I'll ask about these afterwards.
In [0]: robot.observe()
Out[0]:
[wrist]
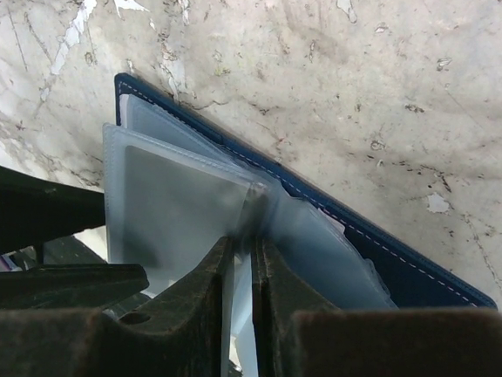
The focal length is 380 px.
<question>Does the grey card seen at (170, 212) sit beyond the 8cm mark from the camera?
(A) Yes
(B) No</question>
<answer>(A) Yes</answer>
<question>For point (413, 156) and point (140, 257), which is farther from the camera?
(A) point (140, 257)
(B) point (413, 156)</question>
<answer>(A) point (140, 257)</answer>
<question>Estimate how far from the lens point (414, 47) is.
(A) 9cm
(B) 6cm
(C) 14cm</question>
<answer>(A) 9cm</answer>
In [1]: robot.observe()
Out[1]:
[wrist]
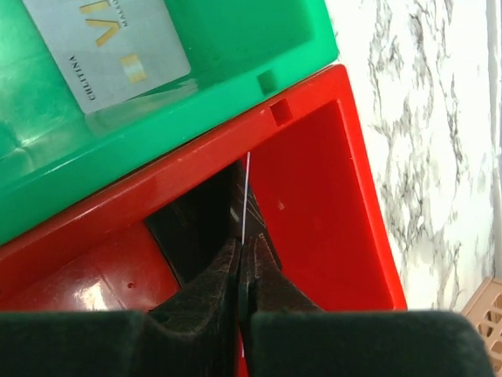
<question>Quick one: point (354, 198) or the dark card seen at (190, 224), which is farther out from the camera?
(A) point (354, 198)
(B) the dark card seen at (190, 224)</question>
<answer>(B) the dark card seen at (190, 224)</answer>
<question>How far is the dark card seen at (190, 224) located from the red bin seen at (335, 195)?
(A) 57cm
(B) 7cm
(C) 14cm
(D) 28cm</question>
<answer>(B) 7cm</answer>
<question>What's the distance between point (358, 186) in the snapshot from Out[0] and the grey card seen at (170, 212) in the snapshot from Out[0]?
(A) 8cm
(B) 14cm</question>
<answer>(A) 8cm</answer>
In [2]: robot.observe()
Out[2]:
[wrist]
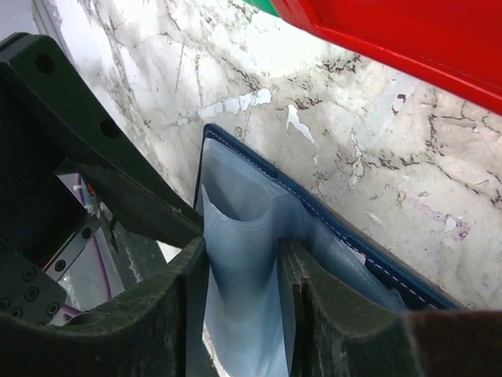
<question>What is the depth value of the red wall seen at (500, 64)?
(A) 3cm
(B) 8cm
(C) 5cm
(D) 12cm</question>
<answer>(C) 5cm</answer>
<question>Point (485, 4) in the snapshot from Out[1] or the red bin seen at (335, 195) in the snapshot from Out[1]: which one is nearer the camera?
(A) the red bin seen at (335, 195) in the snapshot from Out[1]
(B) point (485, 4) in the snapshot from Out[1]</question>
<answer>(A) the red bin seen at (335, 195) in the snapshot from Out[1]</answer>
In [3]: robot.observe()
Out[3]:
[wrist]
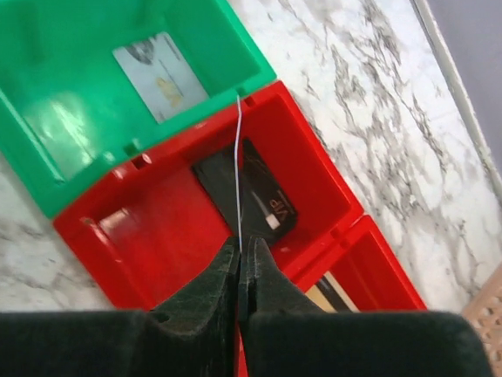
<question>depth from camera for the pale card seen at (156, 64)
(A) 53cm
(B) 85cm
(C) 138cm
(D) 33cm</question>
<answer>(D) 33cm</answer>
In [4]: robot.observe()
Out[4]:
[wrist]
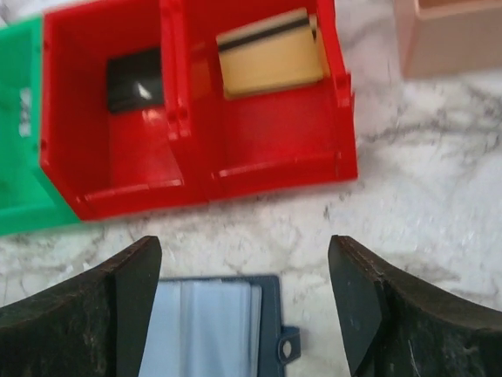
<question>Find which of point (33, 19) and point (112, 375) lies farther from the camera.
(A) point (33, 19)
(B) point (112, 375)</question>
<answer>(A) point (33, 19)</answer>
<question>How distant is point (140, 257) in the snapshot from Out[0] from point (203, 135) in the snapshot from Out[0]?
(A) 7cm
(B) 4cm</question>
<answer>(A) 7cm</answer>
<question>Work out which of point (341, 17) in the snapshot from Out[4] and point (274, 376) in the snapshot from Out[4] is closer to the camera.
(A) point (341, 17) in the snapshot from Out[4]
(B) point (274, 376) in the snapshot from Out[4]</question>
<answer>(B) point (274, 376) in the snapshot from Out[4]</answer>
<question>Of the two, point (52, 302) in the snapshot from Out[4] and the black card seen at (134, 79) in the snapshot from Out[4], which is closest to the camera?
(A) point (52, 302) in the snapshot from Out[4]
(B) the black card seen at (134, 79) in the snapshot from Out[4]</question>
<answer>(A) point (52, 302) in the snapshot from Out[4]</answer>
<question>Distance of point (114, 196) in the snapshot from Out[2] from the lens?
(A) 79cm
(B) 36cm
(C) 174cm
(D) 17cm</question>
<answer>(D) 17cm</answer>
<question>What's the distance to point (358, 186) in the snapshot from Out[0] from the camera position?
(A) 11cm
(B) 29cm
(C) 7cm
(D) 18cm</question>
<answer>(A) 11cm</answer>
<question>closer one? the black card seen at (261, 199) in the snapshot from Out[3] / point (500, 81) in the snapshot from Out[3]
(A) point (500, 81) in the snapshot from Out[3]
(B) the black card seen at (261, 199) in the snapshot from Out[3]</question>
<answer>(B) the black card seen at (261, 199) in the snapshot from Out[3]</answer>
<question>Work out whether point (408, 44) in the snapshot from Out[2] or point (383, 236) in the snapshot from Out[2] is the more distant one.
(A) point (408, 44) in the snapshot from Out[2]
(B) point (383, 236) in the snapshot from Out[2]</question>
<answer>(B) point (383, 236) in the snapshot from Out[2]</answer>
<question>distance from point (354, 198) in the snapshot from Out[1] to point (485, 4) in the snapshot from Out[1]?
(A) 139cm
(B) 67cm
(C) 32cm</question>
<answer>(C) 32cm</answer>
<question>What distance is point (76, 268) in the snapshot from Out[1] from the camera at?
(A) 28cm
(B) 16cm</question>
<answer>(B) 16cm</answer>
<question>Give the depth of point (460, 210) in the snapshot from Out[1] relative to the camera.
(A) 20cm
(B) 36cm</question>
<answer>(B) 36cm</answer>
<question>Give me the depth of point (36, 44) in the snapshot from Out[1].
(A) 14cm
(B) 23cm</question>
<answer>(A) 14cm</answer>
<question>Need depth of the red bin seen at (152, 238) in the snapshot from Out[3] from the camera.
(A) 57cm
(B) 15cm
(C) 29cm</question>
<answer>(C) 29cm</answer>
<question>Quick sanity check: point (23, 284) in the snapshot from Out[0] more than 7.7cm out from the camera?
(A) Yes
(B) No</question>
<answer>(A) Yes</answer>
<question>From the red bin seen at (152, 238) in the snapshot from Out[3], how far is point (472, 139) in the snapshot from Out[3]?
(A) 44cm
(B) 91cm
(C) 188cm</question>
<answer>(A) 44cm</answer>
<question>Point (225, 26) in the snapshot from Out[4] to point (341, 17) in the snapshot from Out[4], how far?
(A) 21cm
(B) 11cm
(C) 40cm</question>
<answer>(B) 11cm</answer>
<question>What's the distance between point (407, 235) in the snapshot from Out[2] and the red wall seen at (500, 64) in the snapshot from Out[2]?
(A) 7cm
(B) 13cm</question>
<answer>(A) 7cm</answer>
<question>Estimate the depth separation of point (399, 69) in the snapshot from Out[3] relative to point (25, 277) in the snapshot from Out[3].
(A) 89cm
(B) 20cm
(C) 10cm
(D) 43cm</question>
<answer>(B) 20cm</answer>
